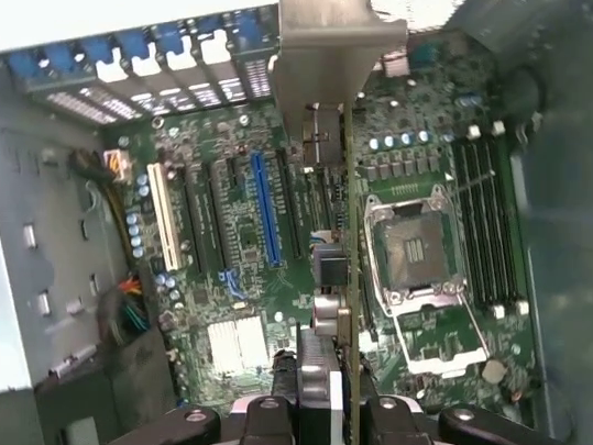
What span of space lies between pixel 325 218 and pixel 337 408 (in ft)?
0.842

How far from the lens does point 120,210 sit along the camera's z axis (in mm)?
354

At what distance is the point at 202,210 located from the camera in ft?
1.174

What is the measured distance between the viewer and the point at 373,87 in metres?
0.358

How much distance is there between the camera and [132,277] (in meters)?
0.333

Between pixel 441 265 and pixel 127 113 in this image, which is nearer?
pixel 127 113

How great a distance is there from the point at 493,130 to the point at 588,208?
0.101 m

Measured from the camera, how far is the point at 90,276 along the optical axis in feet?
0.987

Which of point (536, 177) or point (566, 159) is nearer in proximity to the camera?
point (566, 159)

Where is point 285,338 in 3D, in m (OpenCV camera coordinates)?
(-0.009, 0.098, 0.360)

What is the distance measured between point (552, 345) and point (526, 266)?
0.066 metres

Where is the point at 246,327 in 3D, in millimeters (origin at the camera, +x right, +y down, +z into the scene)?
(-41, 88, 357)

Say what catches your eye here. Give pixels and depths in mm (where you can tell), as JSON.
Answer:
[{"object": "cpu socket", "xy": [416, 249], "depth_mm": 359}, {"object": "gpu", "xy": [351, 298]}, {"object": "bracket", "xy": [327, 34]}]

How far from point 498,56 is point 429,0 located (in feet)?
0.404

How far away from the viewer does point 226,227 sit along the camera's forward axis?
35.8 centimetres

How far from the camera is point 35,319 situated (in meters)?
0.230

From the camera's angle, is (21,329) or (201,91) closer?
(21,329)

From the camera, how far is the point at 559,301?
322 mm
